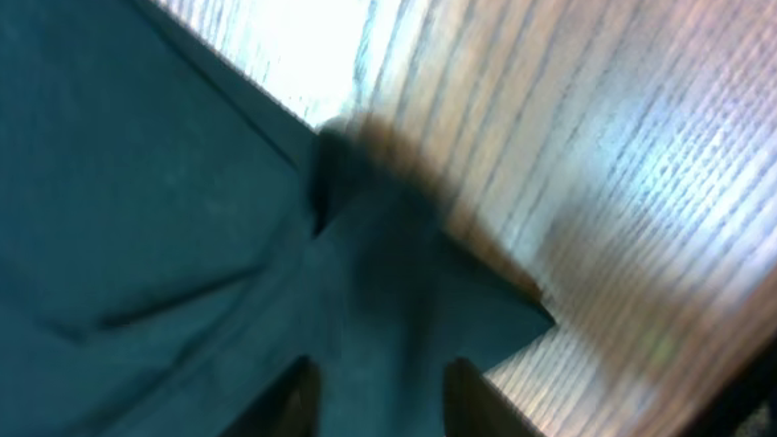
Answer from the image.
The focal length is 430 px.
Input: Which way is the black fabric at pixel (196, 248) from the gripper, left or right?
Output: I'd say left.
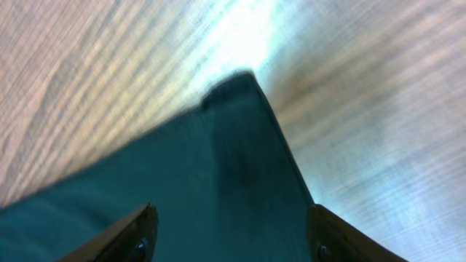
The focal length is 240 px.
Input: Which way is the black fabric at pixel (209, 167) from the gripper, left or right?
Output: I'd say left.
